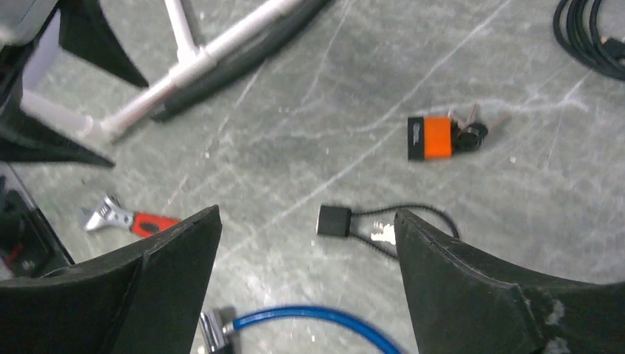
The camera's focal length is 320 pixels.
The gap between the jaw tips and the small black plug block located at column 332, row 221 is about 18.8 cm.
